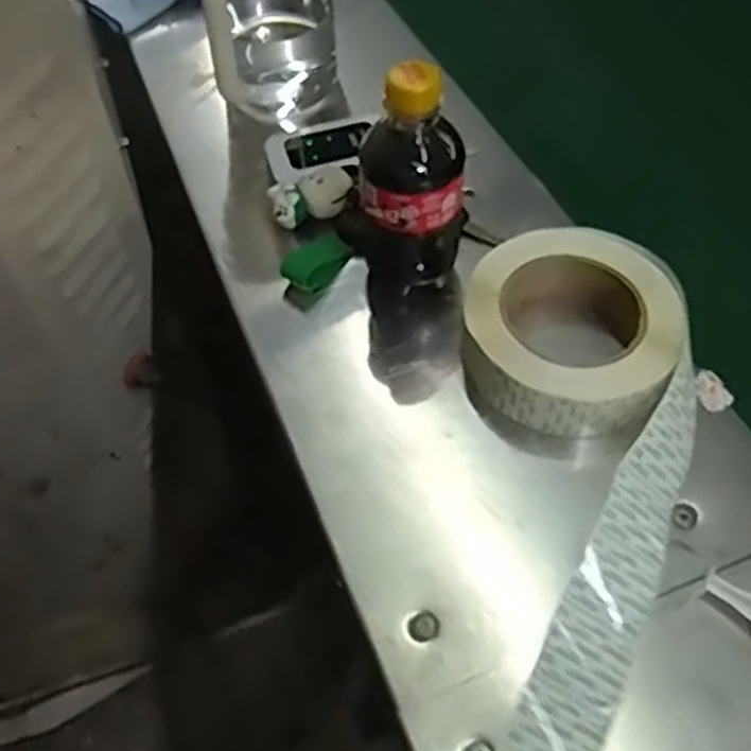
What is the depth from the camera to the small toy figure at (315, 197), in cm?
58.0
